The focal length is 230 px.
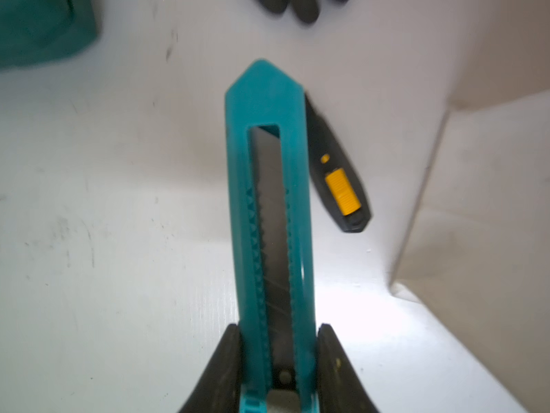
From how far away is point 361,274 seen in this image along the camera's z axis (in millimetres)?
190

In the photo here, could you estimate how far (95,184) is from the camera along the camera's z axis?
19.2cm

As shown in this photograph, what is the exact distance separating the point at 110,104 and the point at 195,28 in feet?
0.283

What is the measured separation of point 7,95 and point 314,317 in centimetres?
27.6

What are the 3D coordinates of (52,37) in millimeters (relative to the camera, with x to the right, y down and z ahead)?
(-147, -105, 155)

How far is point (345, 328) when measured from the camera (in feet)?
0.643

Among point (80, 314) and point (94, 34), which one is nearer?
point (94, 34)

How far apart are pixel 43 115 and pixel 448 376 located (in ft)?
1.295

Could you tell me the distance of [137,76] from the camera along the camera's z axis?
0.181m

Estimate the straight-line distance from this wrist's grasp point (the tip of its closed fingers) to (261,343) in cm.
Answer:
2.1

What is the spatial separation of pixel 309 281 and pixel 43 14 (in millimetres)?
210

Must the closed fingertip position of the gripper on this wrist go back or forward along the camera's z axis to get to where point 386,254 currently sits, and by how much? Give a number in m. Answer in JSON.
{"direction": "forward", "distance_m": 0.092}

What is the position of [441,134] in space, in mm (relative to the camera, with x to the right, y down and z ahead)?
(129, -52, 175)

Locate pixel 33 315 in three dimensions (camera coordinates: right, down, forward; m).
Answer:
(-0.212, 0.090, 0.207)

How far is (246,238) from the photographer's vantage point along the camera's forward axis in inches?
2.99

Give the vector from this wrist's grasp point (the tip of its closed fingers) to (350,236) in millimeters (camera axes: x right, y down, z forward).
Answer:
(59, -27, 91)

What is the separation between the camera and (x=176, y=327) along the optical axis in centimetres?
20.3

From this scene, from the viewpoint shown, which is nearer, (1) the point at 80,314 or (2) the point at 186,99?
(2) the point at 186,99

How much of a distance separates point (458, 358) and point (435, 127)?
0.606 ft

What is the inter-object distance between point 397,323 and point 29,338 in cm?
32.4

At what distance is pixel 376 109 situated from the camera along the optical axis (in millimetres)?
175

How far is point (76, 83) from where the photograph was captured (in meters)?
0.183

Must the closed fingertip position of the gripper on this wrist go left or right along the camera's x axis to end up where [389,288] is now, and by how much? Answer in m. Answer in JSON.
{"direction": "right", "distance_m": 0.093}

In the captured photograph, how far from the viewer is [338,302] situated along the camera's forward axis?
0.634 feet

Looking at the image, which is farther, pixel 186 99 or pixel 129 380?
pixel 129 380
